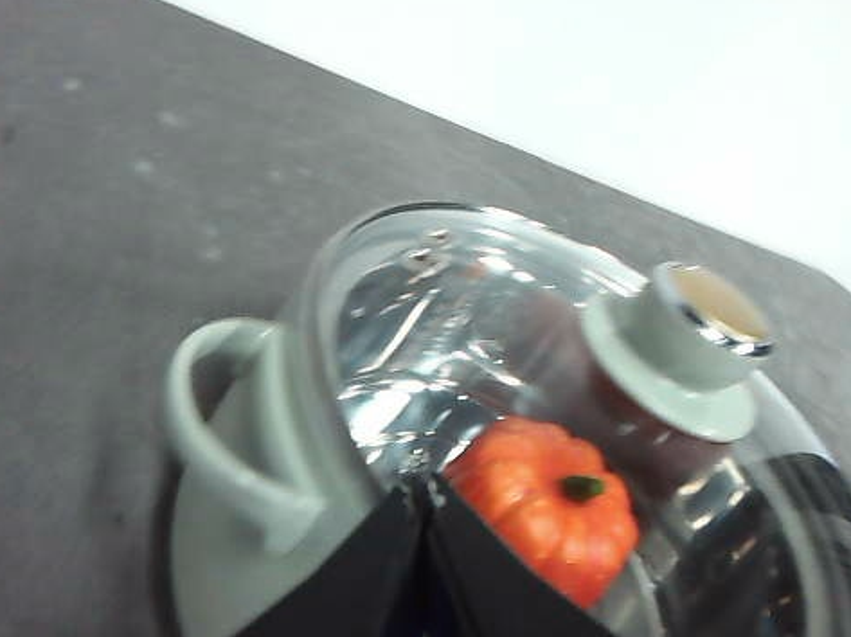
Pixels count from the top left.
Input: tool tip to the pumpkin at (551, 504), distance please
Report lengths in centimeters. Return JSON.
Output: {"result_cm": 18.4}
